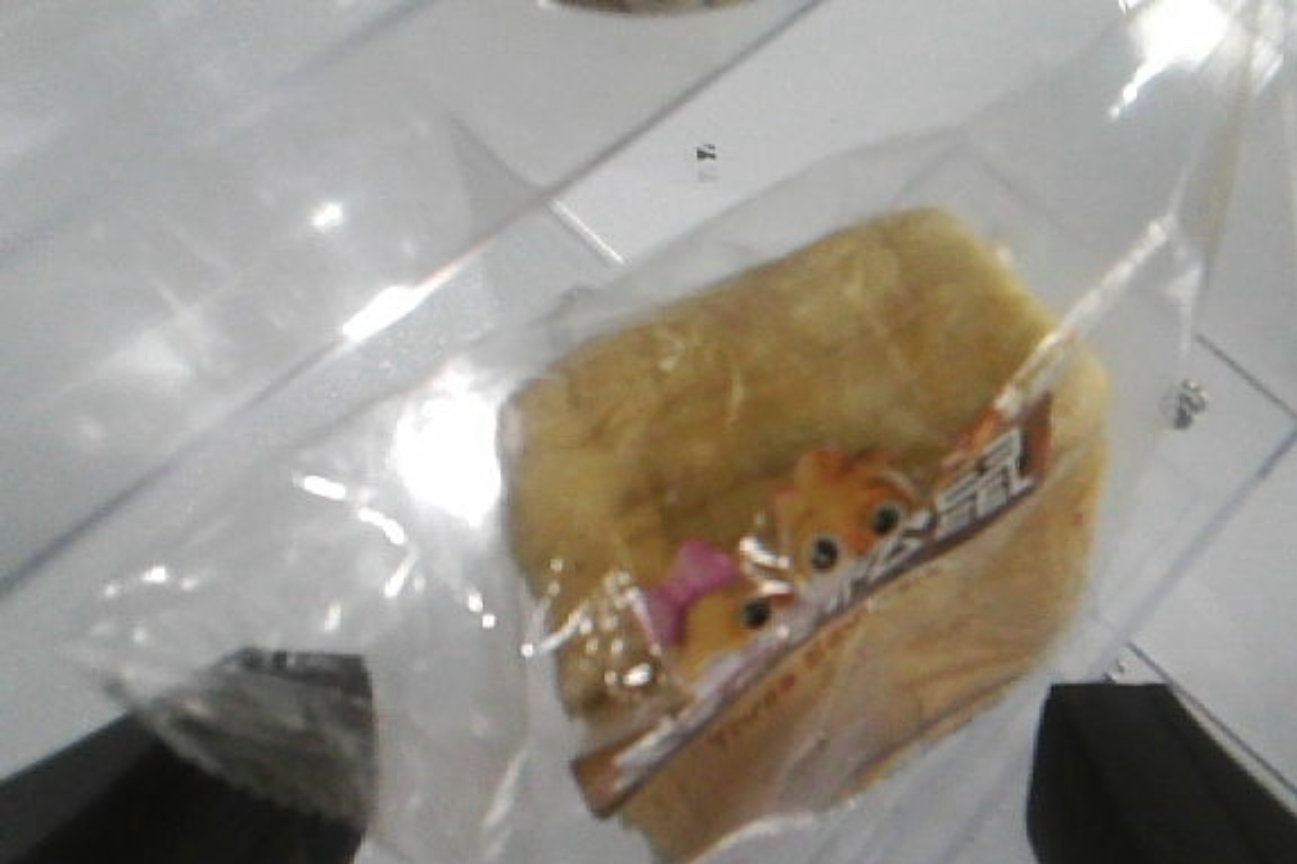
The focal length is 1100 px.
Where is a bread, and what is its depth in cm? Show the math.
Location: (713, 468)
Opposite edges: (555, 639), (1106, 400)
Apparent span = sqrt((1106 - 555)**2 + (639 - 400)**2) = 601 px
Actual span ~ 8.8 cm
Distance from the camera = focal length * actual span / apparent span = 1100 * 8.8 / 601 = 16.1 cm
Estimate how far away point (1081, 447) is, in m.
0.16
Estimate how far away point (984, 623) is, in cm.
16.0
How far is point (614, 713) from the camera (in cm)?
14.0
